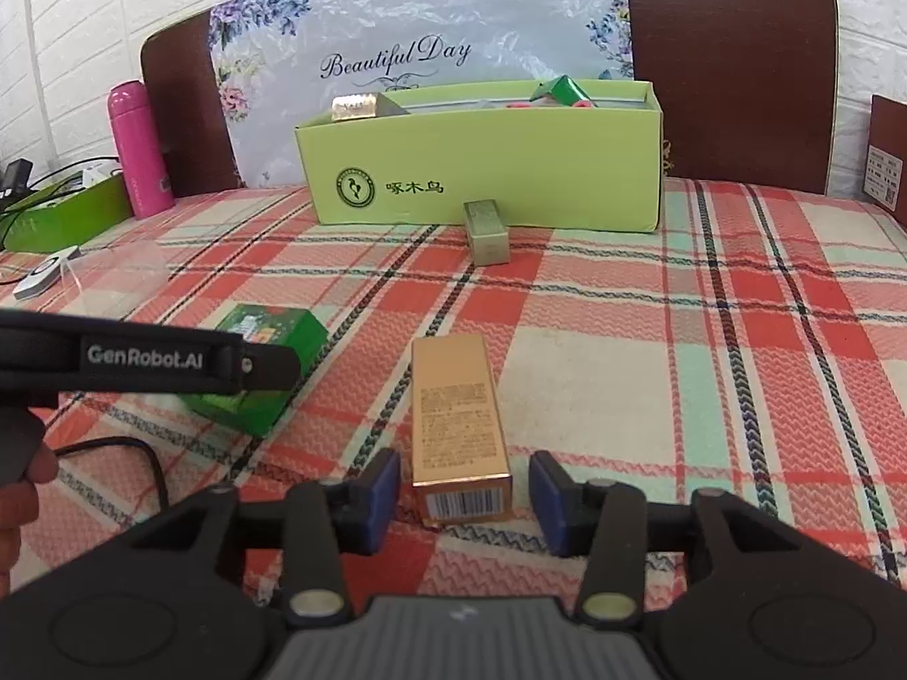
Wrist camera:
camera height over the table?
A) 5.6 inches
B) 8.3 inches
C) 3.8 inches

A

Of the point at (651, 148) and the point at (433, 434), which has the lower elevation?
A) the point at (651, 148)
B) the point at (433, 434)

B

